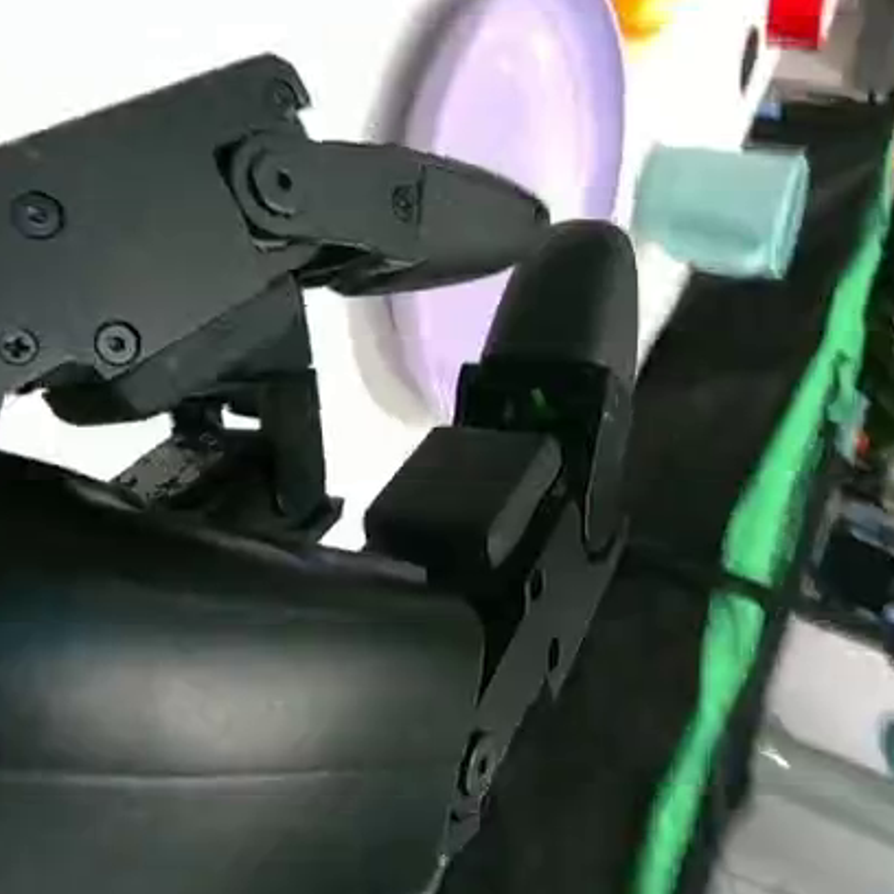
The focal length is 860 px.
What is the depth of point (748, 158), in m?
0.538
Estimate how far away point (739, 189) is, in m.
0.529
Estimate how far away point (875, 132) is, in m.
1.062
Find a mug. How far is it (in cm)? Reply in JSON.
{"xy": [721, 211], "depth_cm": 53.1}
